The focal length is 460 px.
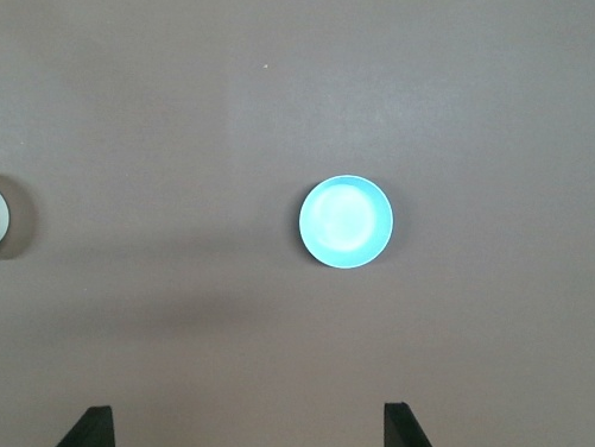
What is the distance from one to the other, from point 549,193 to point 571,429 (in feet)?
1.187

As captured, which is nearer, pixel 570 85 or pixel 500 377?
pixel 570 85

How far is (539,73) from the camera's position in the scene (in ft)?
2.054

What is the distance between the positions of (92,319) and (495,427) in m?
0.622

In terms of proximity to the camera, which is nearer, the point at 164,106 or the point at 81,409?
the point at 164,106

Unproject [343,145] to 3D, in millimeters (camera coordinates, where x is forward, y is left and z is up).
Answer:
(630, -62, 105)

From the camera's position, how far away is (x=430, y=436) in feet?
2.249

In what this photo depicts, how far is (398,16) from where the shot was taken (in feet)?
2.010

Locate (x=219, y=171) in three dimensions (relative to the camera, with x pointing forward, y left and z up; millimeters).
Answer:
(630, 108, 70)

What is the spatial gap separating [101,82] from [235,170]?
0.213 meters

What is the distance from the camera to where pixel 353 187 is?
0.623 meters

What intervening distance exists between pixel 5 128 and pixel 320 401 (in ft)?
1.929

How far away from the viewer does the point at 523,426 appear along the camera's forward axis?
2.255 feet

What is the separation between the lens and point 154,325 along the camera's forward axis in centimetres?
65.3

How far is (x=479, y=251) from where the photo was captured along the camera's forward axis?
0.653 meters

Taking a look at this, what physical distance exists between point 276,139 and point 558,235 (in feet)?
1.367

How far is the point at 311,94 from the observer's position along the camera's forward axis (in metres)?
0.621

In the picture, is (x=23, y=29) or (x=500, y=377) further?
(x=500, y=377)

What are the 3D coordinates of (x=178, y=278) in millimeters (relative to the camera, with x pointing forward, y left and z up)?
(646, 169, -79)

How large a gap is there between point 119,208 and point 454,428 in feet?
1.931

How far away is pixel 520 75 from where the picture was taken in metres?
0.626
